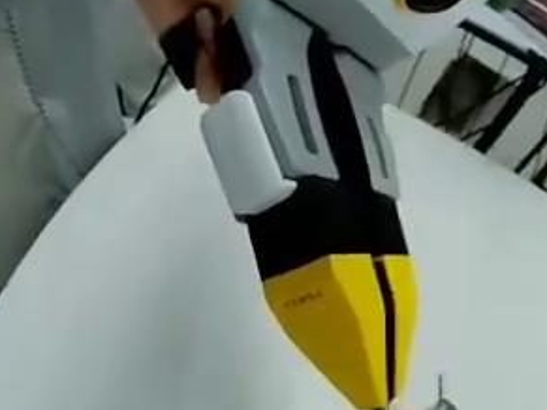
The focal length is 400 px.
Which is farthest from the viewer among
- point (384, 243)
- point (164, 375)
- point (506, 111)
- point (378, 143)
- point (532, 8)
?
point (506, 111)

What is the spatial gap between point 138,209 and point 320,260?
20.9 centimetres

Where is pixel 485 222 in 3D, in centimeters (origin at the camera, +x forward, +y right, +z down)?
(40.1, 23.7, 1.6)

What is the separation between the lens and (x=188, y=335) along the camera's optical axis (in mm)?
221

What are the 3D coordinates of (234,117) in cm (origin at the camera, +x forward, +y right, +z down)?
(10.0, -1.1, -2.2)

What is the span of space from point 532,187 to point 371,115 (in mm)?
524

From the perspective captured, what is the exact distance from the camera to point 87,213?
26.0cm

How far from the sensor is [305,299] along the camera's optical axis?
0.10 meters

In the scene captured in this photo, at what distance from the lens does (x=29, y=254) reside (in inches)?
8.79

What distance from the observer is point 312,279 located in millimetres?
100

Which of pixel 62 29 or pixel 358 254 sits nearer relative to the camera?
pixel 358 254

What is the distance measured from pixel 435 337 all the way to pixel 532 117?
1.86 m

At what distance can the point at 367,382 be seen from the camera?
0.327 feet

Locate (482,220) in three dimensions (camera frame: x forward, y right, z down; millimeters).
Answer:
(401, 232, 14)

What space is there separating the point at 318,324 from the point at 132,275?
0.562ft

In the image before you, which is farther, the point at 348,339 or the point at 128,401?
the point at 128,401

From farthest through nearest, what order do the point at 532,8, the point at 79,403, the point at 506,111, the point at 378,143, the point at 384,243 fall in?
the point at 506,111 > the point at 532,8 > the point at 79,403 > the point at 378,143 > the point at 384,243

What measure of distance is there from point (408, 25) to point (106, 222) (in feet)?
0.73

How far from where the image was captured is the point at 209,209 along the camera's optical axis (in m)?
0.30

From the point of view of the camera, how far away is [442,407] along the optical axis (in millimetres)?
159

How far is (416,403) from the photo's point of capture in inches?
8.76

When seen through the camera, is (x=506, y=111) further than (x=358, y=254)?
Yes

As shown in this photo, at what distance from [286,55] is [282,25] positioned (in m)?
0.01
